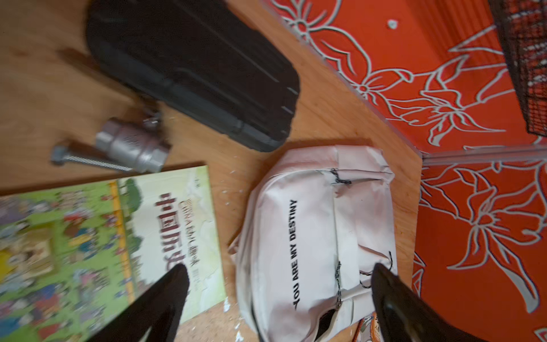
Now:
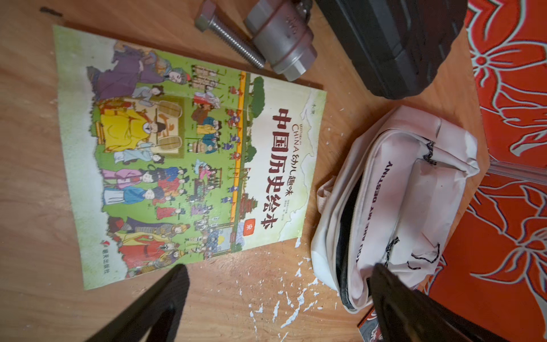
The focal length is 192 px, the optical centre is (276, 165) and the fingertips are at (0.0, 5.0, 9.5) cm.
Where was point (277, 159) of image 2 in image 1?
[169, 237]
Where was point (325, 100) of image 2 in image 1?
[207, 172]
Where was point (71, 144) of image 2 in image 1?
out of view
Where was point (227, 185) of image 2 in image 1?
[118, 280]
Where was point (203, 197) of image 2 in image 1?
[92, 300]
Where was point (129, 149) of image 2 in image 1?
out of view
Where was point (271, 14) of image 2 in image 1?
[112, 139]
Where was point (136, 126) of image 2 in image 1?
[1, 262]
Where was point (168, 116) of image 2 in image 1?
[36, 242]
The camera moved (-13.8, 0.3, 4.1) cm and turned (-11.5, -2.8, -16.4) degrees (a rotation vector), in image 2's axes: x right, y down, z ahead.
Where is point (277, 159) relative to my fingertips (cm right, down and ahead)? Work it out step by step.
In image 1: (169, 237)
Lens distortion: small
Corrected for the turn = (169, 237) rotated by (11.5, 2.8, 16.4) degrees = (175, 166)
Shift in x = 175 - 277 = -102 px
Pixels from centre = 175 - 276 = -101 px
Depth = (focal length * move right - pixels from centre * move ahead) / shift = (192 * (-13.8) - (-101) * 4.1) / (-102) = (-2649.6 - (-414.1)) / (-102) = -2235.5 / (-102) = 21.9 cm
Right of the camera = (x - centre x) * depth / focal length = (277 - 276) * 21.9 / 192 = 0.1 cm
Down from the camera = (y - centre y) * depth / focal length = (159 - 165) * 21.9 / 192 = -0.7 cm
Offset = (right, down, depth) - fingertips = (0.1, -0.7, 21.9) - (0.0, 5.0, 9.5) = (0.1, -5.7, 12.4) cm
Would the fingertips close on that exact spot? no
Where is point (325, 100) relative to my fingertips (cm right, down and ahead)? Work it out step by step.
In image 1: (207, 172)
Lens distortion: small
Corrected for the turn = (207, 172) rotated by (11.5, 2.8, 16.4) degrees = (222, 115)
Shift in x = 222 - 325 = -103 px
Pixels from centre = 222 - 276 = -54 px
Depth = (focal length * move right - pixels from centre * move ahead) / shift = (192 * (-13.8) - (-54) * 4.1) / (-103) = (-2649.6 - (-221.4)) / (-103) = -2428.2 / (-103) = 23.6 cm
Right of the camera ~ 6.0 cm
Down from the camera ~ -7.4 cm
Offset = (right, down, depth) - fingertips = (6.0, -7.4, 23.6) - (0.0, 5.0, 9.5) = (6.0, -12.4, 14.1) cm
Would the fingertips close on that exact spot? no
